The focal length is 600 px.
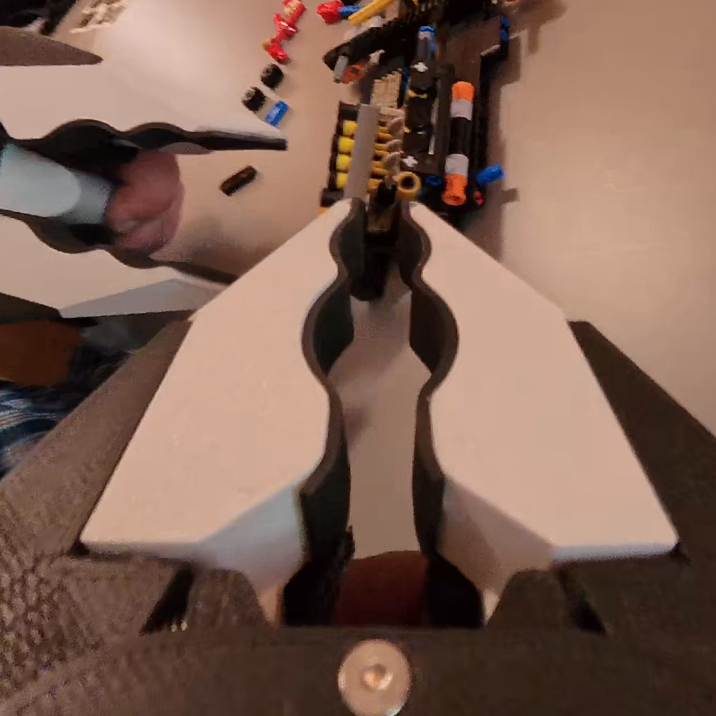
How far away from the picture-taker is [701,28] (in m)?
0.168

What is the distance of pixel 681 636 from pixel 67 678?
0.177 feet

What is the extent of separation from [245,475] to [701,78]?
17.4 cm

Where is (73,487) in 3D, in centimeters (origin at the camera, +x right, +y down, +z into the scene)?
(-3.2, 1.4, 7.4)

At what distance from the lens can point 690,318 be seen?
14.5 centimetres

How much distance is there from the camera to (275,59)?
334 mm

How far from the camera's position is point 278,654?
0.056m

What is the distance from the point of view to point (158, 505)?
0.072m

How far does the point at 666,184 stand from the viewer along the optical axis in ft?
0.526

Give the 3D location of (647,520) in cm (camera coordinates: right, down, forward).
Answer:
(3.2, 1.7, 6.9)

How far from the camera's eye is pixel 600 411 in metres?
0.080

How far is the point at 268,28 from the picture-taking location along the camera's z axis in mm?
358

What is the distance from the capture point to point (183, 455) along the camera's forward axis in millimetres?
76

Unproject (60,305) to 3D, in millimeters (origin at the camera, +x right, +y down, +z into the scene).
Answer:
(-93, -19, 193)

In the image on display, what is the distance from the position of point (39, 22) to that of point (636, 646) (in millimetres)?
994
